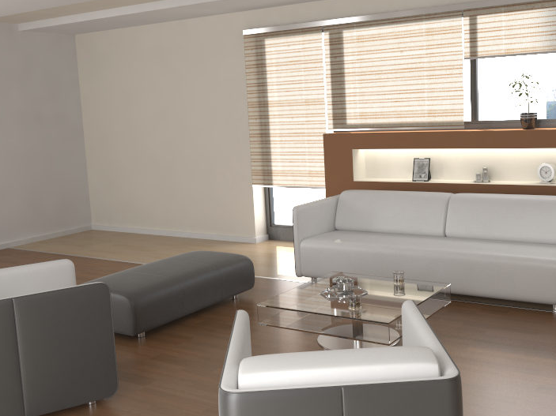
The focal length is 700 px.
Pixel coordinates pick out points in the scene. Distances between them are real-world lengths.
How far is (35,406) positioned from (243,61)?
483 centimetres

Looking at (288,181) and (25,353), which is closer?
(25,353)

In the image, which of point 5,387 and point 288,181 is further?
point 288,181

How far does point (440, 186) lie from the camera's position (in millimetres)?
6322

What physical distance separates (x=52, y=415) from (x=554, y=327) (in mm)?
3034

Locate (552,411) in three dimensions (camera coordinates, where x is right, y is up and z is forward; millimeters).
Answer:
(1305, -971, 3288)

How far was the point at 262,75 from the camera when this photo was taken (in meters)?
7.39

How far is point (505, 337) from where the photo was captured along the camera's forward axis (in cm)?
433

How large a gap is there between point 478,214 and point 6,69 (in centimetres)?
571

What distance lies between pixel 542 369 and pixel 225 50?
5.08 metres

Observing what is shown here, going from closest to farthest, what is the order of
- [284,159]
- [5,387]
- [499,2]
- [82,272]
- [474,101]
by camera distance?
[5,387]
[499,2]
[474,101]
[82,272]
[284,159]

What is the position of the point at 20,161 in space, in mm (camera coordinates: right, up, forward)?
(-3041, 554, 8470)

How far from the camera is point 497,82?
6219 millimetres

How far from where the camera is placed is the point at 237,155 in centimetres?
777

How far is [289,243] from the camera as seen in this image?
7.67 m

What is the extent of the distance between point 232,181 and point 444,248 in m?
3.25

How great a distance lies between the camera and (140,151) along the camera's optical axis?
8640 millimetres

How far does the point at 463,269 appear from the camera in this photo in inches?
198

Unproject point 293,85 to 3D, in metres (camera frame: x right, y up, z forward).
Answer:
(0.16, 1.26, 7.18)

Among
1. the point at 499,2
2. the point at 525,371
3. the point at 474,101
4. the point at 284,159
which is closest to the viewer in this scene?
the point at 525,371

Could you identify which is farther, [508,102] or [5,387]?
[508,102]

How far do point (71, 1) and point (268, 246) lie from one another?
311 centimetres

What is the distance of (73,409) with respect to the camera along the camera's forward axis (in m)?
3.70
